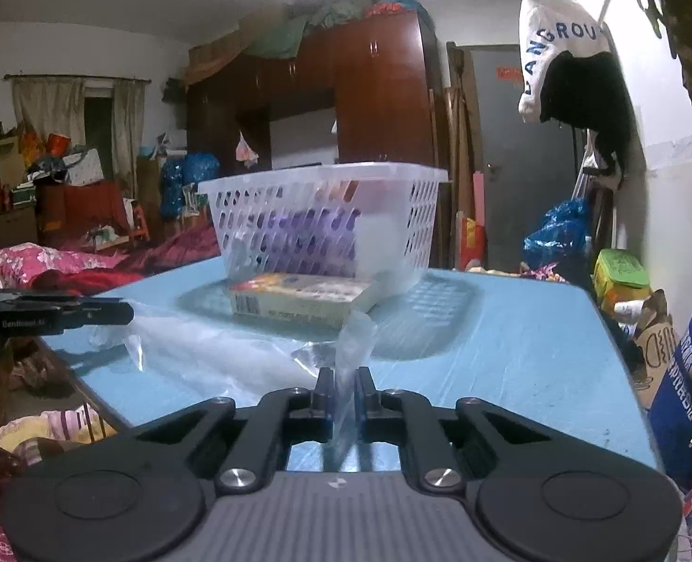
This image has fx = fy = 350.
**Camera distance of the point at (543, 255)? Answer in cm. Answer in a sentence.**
Measured from the camera, the point at (543, 255) is 137.0 centimeters away.

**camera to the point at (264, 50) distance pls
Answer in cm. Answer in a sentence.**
The point at (264, 50) lies at roughly 271.6 centimeters from the camera.

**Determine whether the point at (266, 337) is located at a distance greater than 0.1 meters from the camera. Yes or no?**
yes

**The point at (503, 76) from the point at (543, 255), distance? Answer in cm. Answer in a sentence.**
The real-world distance between the point at (503, 76) and the point at (543, 255) is approximately 175.2 centimeters.

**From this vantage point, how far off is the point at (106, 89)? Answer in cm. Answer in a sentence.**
The distance from the camera to the point at (106, 89) is 278.7 centimeters.

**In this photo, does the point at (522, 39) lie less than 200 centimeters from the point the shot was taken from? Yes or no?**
yes

